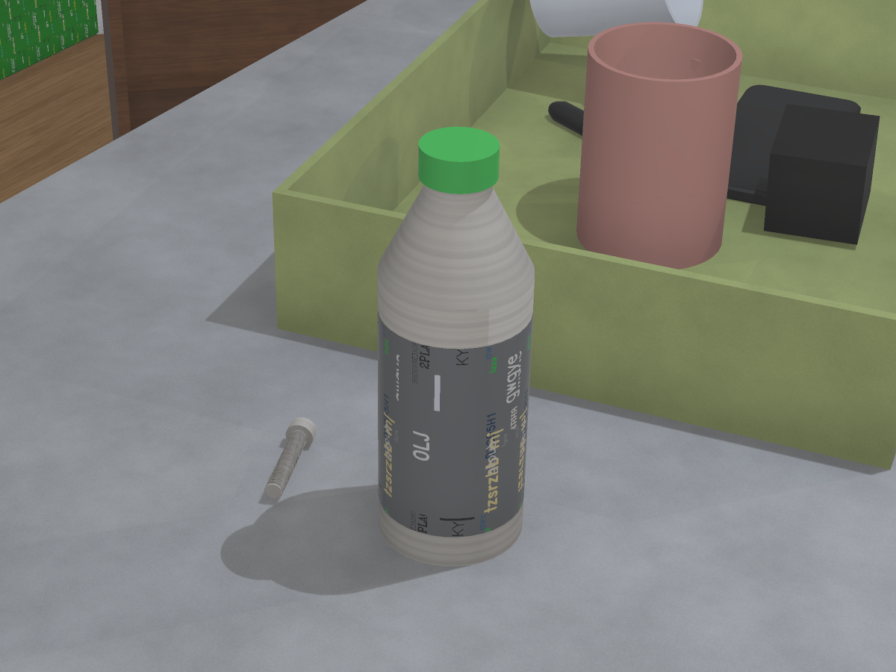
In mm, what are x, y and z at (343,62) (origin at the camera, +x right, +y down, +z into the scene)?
(-68, -178, 1167)

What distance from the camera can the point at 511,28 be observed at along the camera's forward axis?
111.2cm

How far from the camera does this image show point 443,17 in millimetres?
1236

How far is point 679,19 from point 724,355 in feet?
1.137

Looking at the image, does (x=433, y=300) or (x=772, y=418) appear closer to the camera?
(x=433, y=300)

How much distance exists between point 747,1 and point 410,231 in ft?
1.731

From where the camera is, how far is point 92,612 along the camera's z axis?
70.0 cm

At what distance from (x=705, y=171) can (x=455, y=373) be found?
11.06 inches

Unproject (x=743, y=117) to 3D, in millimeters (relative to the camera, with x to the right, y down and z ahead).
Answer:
(177, -131, 1078)

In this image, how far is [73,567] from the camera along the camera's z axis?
0.723 m

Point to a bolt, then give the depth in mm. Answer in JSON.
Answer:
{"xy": [290, 455], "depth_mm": 776}

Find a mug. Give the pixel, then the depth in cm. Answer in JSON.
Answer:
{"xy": [657, 142], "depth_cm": 89.5}

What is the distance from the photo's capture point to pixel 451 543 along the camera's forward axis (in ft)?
2.369

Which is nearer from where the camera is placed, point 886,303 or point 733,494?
point 733,494

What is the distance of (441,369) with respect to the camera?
679 mm

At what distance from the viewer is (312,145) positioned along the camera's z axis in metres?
1.060

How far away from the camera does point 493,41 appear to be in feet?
3.560

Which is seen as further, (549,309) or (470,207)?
(549,309)

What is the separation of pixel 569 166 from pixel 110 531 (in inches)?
15.81
